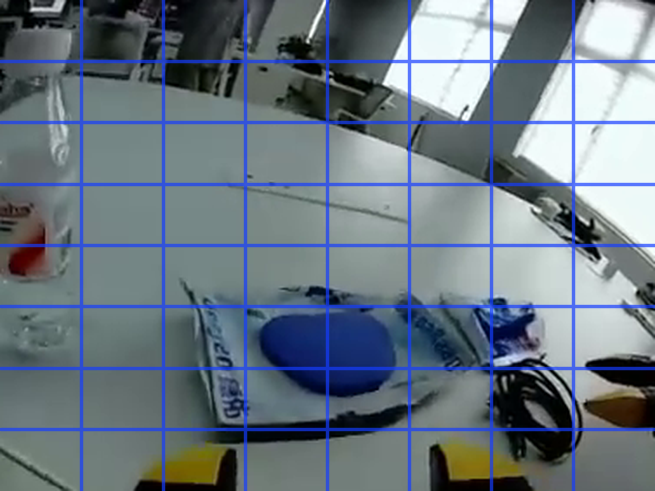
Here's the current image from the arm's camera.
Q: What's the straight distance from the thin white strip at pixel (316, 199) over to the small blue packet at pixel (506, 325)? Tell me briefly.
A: About 29.8 centimetres.
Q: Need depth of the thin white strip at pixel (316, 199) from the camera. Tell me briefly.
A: It's about 51.2 centimetres away.
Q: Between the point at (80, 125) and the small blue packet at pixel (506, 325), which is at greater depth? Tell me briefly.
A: The point at (80, 125) is the farther one.
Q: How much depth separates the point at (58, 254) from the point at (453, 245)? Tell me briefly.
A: 43.3 centimetres more distance.
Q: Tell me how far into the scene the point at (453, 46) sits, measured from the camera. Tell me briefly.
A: It's 351.5 centimetres away.
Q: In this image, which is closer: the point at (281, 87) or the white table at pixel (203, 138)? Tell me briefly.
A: Closer: the white table at pixel (203, 138)
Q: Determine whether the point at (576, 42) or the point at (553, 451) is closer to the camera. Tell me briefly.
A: The point at (553, 451), I think.
